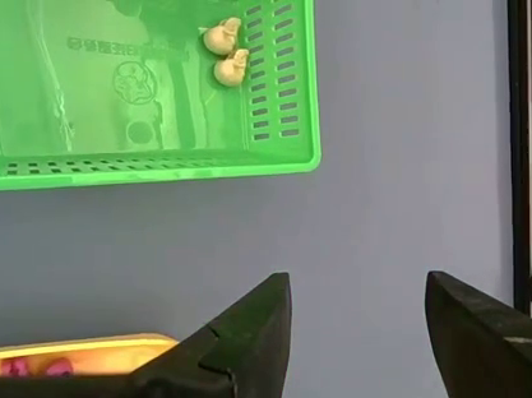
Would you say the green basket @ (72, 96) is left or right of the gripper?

left

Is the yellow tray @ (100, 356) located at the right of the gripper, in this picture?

no

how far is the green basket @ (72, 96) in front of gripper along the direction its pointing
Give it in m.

0.110 metres

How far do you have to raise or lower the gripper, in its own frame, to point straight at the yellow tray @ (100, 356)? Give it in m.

0.075 metres down

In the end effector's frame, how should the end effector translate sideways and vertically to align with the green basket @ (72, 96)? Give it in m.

0.128 metres to the left, then 0.046 metres up

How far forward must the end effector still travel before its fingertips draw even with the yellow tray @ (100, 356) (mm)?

73 millimetres

